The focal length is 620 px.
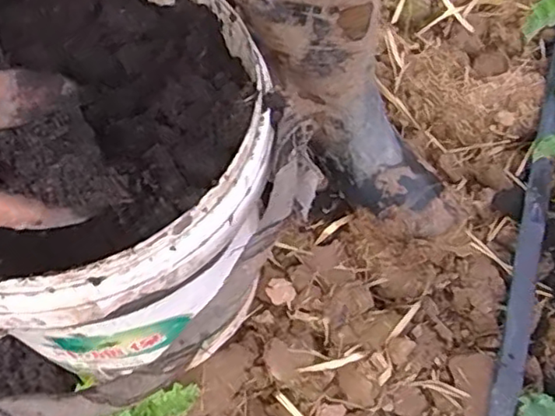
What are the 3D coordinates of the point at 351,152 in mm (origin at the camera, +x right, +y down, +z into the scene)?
(73, -55, 611)

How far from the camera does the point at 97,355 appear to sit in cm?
45.8

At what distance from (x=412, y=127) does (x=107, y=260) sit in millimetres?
458

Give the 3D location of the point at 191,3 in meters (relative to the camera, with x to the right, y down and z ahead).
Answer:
(-0.063, -0.152, 0.461)

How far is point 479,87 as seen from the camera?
2.330 feet

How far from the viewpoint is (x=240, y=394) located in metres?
0.572

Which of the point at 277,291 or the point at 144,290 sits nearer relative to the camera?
the point at 144,290

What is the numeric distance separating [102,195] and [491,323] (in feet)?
1.381

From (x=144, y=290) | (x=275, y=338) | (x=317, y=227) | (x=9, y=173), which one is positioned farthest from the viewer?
(x=317, y=227)

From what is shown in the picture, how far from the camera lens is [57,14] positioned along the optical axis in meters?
0.446

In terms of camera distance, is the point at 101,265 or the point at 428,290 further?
the point at 428,290

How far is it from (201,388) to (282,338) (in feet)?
0.279

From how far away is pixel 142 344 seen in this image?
453 millimetres

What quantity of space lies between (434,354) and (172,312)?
27.4 cm

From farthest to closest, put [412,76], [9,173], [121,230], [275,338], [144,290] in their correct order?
1. [412,76]
2. [275,338]
3. [121,230]
4. [144,290]
5. [9,173]

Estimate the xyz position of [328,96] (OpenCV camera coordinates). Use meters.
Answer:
(0.048, -0.106, 0.588)

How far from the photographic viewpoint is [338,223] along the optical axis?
63.6 centimetres

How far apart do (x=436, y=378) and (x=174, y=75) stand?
359 millimetres

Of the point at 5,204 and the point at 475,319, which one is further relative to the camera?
the point at 475,319

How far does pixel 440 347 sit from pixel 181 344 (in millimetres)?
335

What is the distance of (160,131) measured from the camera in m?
0.396

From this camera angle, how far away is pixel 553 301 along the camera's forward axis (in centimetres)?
61.4

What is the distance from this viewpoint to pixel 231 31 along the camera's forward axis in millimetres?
439
